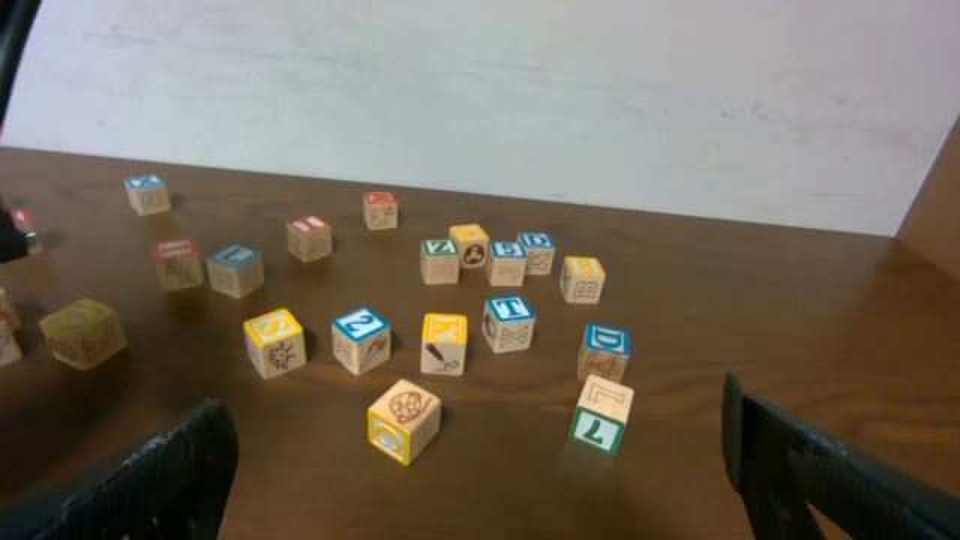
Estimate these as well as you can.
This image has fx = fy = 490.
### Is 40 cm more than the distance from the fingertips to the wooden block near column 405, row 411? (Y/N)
Y.

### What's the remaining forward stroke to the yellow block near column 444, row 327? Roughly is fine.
About 9 in.

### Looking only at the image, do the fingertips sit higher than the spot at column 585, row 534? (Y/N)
Y.

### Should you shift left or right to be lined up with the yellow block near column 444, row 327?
Left.

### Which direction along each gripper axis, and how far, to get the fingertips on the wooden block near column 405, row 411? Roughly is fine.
2 in to the left / 4 in down / 6 in forward.

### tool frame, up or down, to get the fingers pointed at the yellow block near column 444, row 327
Down.

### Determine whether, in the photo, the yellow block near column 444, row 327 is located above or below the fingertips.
Above.

